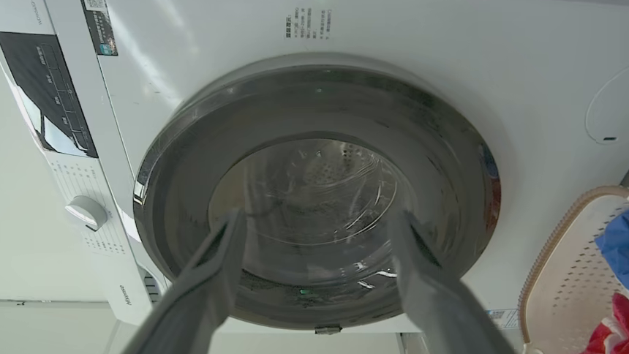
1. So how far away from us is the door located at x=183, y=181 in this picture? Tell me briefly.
442 millimetres or so.
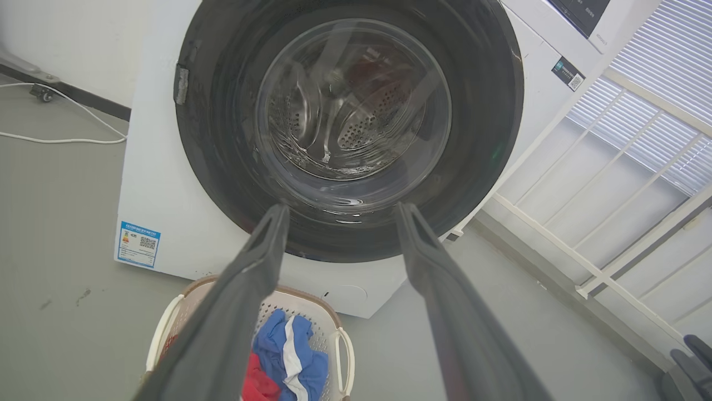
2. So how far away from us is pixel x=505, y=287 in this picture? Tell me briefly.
1351 millimetres or so.
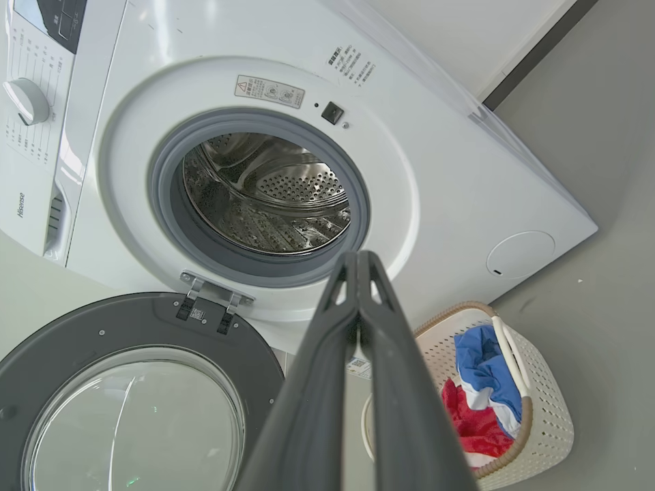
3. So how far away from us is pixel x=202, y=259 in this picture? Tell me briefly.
623 millimetres or so.
